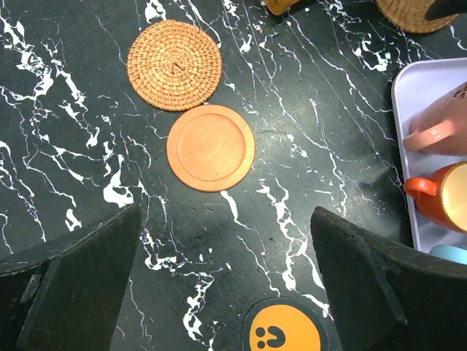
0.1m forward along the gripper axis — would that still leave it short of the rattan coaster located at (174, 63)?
Yes

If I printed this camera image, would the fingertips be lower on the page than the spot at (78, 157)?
Yes

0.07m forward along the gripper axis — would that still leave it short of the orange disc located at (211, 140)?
Yes

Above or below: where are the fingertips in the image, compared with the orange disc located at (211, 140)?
Below

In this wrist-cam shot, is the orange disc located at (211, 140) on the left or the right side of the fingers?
Left

